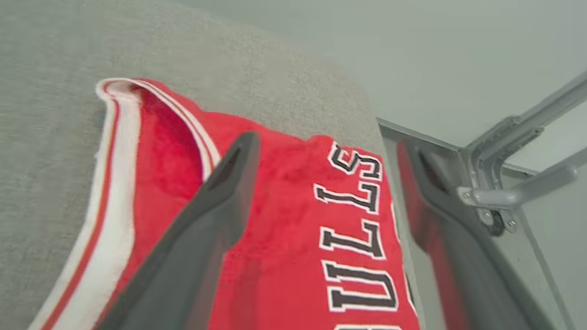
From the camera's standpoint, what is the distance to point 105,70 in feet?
0.782

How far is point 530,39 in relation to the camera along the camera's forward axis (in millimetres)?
610

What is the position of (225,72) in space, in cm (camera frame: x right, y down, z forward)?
(-5.6, -7.6, 28.7)

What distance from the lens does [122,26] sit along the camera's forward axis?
0.271 m

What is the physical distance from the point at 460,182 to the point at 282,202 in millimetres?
773

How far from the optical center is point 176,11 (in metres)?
0.315

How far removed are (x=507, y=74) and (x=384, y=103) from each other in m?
0.271

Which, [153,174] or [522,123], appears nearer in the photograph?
[153,174]

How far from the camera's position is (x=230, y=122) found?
0.749 feet

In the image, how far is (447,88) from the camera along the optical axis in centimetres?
73.5

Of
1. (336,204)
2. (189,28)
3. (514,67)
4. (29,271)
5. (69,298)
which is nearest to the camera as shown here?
(69,298)

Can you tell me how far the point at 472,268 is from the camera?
0.065 metres

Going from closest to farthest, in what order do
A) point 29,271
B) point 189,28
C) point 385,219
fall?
point 29,271 < point 385,219 < point 189,28

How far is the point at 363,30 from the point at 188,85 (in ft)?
1.476

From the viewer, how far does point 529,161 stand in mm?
854

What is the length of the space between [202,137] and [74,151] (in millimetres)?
69

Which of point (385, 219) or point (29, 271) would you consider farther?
point (385, 219)

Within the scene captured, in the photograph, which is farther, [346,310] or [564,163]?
[564,163]

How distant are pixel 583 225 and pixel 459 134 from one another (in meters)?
0.348

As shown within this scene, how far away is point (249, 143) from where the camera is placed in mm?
101

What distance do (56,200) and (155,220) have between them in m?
0.053

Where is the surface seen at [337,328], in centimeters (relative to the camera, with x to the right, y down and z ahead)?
(2.4, 8.7, 19.6)

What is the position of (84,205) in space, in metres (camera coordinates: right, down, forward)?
(-0.107, 0.020, 0.193)
